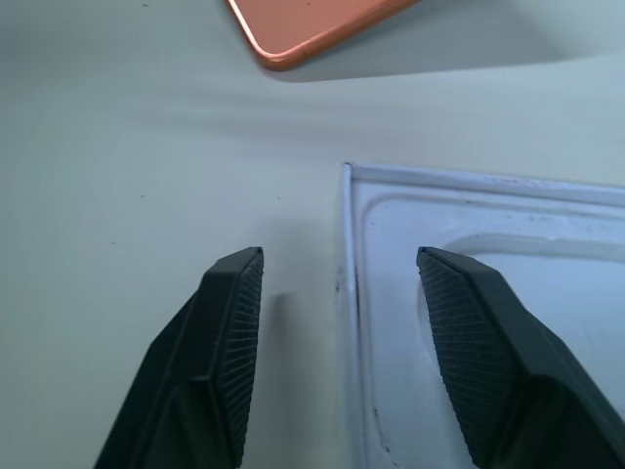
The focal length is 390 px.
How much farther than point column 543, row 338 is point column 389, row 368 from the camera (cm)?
4.2 centimetres
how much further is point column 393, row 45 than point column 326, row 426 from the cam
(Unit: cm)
8.8 centimetres
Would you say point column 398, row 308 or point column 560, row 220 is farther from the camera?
Point column 560, row 220
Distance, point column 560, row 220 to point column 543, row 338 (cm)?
8.9 centimetres
